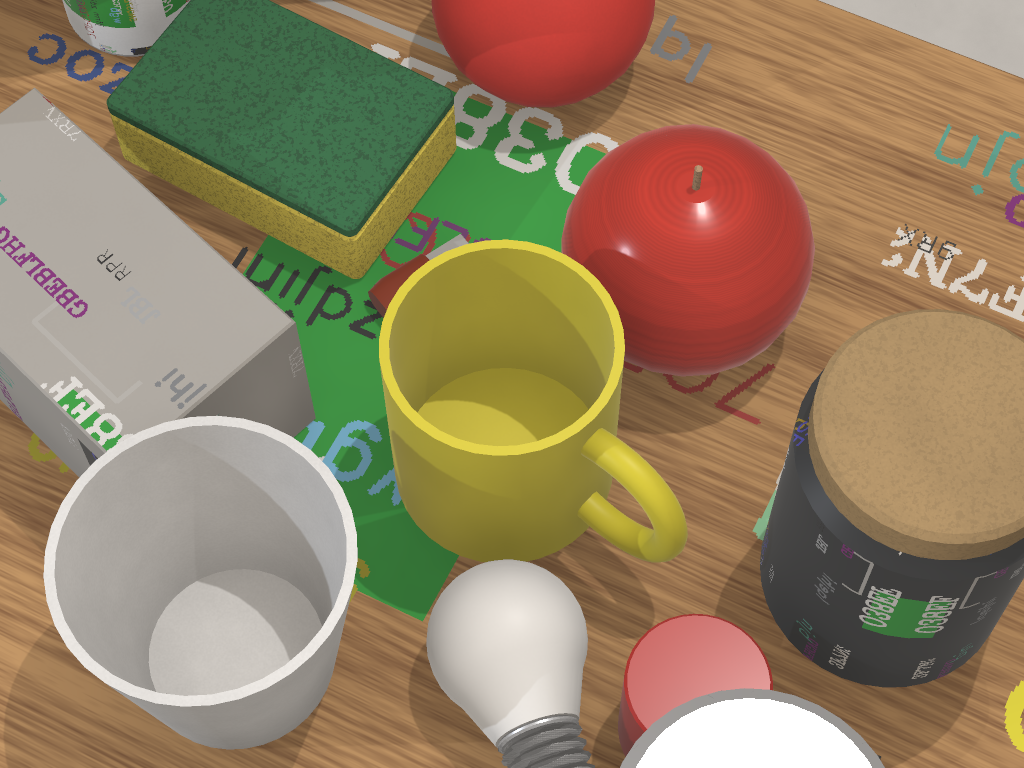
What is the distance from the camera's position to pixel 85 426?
582 mm

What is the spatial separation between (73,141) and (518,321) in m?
0.153

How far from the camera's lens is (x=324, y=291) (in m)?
0.680

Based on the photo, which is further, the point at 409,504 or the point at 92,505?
the point at 409,504

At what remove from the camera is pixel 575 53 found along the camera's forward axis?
666 mm

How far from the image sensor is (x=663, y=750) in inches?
19.34

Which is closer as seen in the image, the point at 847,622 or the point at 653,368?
the point at 847,622

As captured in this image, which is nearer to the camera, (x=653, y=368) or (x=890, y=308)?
(x=653, y=368)

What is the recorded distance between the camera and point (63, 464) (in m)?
0.650

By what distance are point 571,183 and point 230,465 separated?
184 mm

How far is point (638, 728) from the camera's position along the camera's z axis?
56.7cm

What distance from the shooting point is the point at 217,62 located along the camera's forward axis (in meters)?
0.683

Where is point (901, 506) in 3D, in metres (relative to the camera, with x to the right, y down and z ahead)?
(0.102, 0.032, 0.517)

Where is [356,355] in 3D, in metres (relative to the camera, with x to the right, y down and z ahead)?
(-0.053, -0.010, 0.669)

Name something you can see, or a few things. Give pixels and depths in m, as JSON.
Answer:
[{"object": "cup", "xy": [206, 576], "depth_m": 0.627}, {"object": "mug", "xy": [512, 383], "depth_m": 0.659}]

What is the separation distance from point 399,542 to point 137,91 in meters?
0.182

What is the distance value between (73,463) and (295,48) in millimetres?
165

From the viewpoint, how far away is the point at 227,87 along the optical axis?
2.225ft
